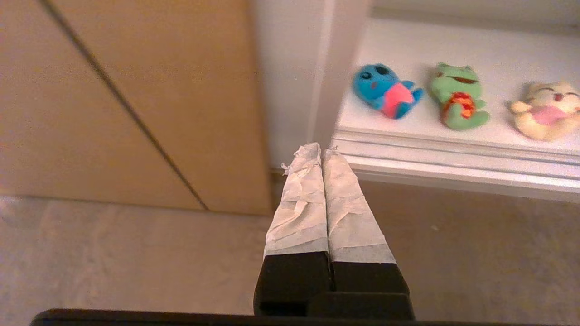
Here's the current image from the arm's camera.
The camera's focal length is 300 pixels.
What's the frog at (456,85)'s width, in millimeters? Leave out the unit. 114
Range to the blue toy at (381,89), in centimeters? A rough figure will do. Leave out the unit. 75
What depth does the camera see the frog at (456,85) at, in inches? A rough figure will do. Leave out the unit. 30
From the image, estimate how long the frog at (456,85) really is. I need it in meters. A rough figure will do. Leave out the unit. 0.18
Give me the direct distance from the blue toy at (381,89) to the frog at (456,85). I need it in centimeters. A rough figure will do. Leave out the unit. 20
